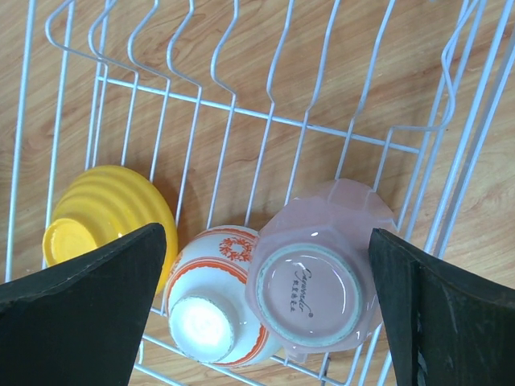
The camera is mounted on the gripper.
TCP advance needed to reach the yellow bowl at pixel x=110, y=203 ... 8.2 centimetres
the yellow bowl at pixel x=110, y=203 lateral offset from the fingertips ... left by 12.5 centimetres
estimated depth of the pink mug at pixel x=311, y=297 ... 14.7 centimetres
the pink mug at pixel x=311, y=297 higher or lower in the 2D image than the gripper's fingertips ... lower
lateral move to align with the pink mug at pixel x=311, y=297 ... right by 2.0 centimetres
